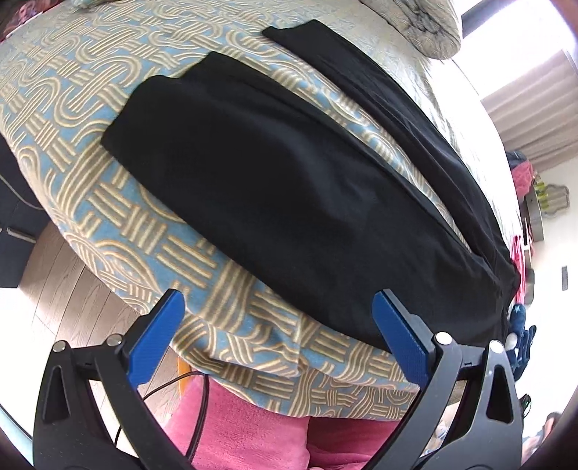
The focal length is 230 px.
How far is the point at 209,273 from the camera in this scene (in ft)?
0.42

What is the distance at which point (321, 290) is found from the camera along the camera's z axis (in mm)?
152

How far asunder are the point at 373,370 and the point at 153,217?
0.697ft

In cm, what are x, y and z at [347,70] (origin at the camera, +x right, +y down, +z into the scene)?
(8.7, -23.1, 25.0)

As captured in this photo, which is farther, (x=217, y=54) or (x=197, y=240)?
(x=217, y=54)

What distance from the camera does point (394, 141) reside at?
0.25 meters

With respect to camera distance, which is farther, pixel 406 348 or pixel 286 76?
pixel 286 76

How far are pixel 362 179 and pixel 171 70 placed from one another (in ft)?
0.65

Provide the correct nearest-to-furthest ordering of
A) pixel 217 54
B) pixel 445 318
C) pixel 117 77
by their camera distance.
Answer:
pixel 117 77
pixel 217 54
pixel 445 318

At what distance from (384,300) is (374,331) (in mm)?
88

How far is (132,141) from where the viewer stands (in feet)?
0.36

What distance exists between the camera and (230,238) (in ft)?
0.43

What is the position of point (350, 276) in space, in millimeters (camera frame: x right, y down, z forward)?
(47, 31, 166)

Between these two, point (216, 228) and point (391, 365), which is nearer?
point (216, 228)

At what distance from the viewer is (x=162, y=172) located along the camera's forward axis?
119 millimetres

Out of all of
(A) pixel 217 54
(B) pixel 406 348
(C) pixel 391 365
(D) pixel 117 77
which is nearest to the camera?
(B) pixel 406 348

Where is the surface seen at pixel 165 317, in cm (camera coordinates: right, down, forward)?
(-5.5, 3.8, 8.6)

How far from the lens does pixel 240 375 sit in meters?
0.17

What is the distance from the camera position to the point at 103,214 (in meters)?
0.10

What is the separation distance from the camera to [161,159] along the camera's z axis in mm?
119

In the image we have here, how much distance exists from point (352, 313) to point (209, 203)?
0.13m

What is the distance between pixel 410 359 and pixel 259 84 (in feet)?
0.70

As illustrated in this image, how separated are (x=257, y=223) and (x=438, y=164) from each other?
0.29m
